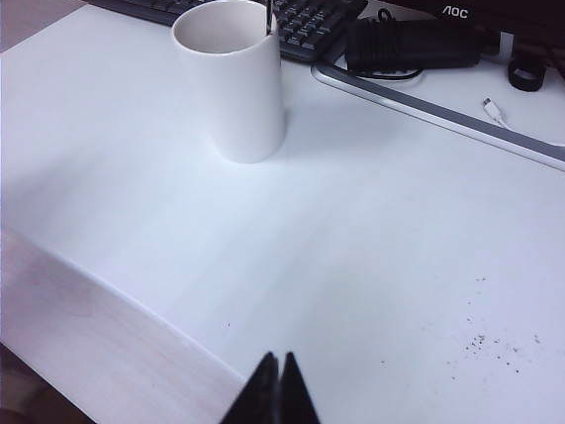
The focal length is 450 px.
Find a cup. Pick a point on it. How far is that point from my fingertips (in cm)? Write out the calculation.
Where the fingertips would meet: at (280, 360), depth ≈ 9.6 cm
Cup: at (230, 57), depth ≈ 33.8 cm
Forward = object depth − fingertip depth = 33.8 − 9.6 = 24.2 cm
Right of the fingertips ≈ -6.0 cm
Down from the fingertips ≈ -13.2 cm
Straight-line distance = √(forward² + right² + down²) = √(24.2² + (-6.0)² + (-13.2)²) = 28.2 cm
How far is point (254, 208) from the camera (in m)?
0.393
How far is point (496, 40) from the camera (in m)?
0.495
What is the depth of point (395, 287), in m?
0.339
